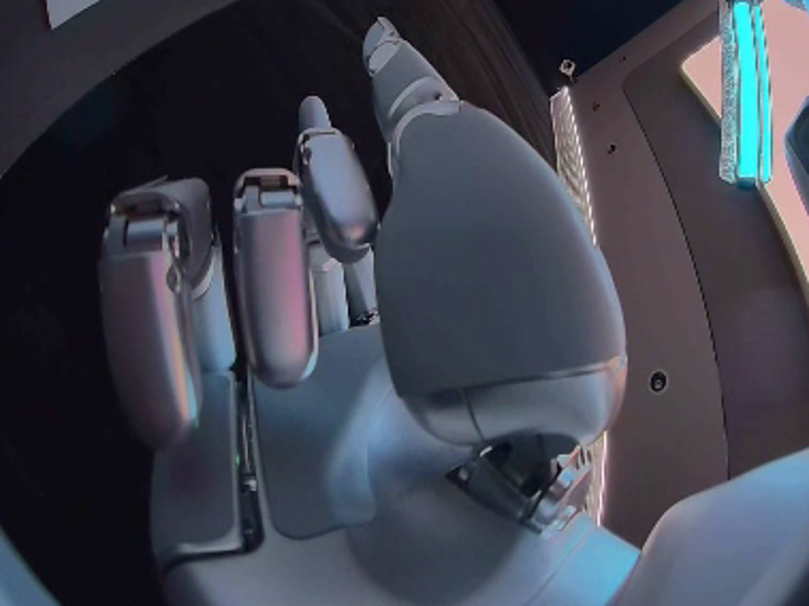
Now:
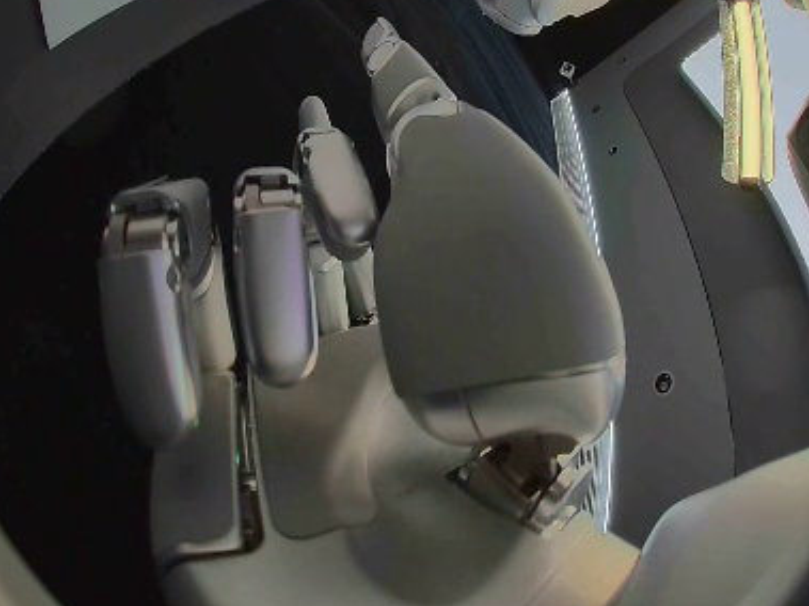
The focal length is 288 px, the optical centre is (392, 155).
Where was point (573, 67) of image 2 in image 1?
[573, 64]
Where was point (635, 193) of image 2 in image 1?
[632, 191]
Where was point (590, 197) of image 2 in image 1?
[587, 195]
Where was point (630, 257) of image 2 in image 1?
[627, 255]
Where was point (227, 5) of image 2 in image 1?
out of view
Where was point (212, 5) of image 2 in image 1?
out of view
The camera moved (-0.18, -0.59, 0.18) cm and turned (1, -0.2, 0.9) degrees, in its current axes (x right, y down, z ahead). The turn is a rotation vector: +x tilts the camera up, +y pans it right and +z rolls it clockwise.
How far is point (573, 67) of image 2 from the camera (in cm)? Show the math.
Match in image 1: (573, 64)
Lens distortion: too large to triangulate
Depth by eye ≈ 252.7 cm
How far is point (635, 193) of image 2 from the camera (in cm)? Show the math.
Match in image 1: (632, 191)
Lens distortion: too large to triangulate
Depth by eye ≈ 135.8 cm
